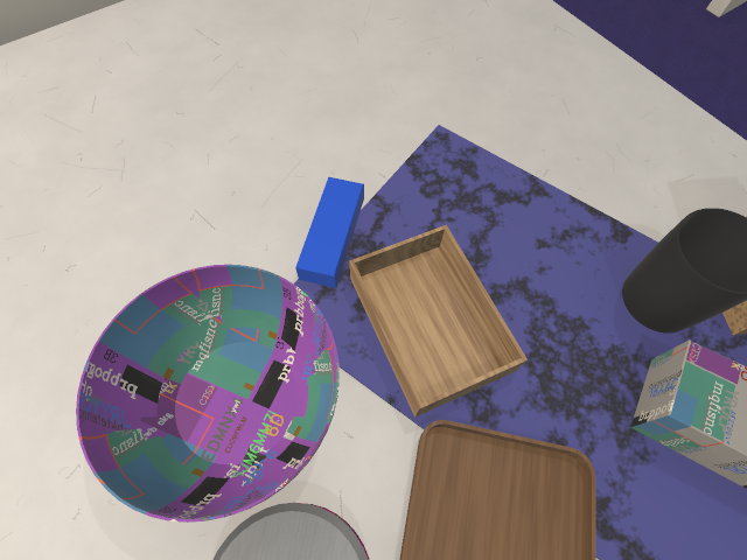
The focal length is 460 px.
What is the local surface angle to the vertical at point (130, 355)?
24 deg.
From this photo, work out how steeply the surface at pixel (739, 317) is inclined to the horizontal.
90 deg.
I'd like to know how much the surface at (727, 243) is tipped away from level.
88 deg.
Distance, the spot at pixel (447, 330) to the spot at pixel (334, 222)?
0.111 m.
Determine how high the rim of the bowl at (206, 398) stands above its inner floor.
0.055 m.
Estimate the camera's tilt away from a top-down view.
26 deg.
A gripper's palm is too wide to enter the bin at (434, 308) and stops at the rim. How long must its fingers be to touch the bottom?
0.024 m.
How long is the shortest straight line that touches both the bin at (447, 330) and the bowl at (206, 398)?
0.037 m.
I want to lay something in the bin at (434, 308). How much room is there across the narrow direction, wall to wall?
0.068 m.
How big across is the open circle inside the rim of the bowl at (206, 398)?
0.133 m.
